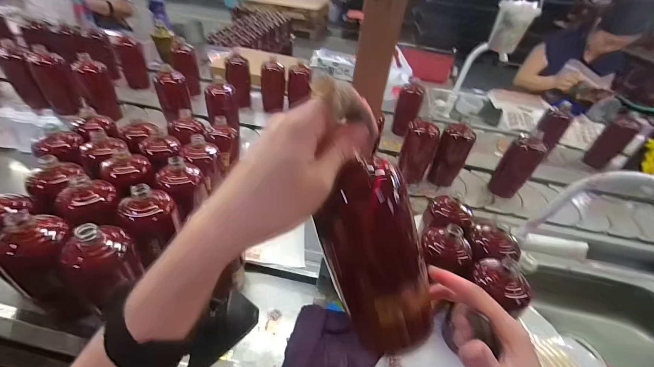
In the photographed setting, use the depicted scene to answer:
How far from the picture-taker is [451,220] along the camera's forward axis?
515 mm

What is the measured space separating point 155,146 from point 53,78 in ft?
1.84

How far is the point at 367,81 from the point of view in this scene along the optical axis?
1.072 ft

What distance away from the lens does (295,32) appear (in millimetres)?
2623

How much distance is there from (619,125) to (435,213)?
0.91m

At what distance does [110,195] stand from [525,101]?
68.11 inches

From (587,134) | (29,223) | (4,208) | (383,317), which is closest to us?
(383,317)

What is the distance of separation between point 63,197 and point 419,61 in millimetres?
2146

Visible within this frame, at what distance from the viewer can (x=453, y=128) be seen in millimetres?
752

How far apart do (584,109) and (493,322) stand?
145.0 cm

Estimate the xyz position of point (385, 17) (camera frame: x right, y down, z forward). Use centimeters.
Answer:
(5.9, -16.7, 29.0)

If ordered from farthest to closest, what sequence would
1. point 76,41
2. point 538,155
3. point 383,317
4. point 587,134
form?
point 587,134 > point 76,41 > point 538,155 > point 383,317

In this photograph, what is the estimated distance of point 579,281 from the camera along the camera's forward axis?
27.90 inches

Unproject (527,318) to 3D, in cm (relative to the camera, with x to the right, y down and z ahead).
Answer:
(36.8, 24.9, 53.2)

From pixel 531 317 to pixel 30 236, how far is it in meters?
0.80

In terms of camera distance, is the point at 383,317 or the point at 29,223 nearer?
the point at 383,317

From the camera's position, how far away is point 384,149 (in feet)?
3.02

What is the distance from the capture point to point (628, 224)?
31.96 inches

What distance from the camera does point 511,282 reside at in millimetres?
398

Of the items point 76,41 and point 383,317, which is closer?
point 383,317

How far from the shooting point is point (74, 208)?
44.5 centimetres

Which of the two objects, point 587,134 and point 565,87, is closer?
point 587,134

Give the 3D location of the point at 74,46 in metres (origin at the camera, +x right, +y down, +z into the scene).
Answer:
(-0.922, -0.500, 1.055)
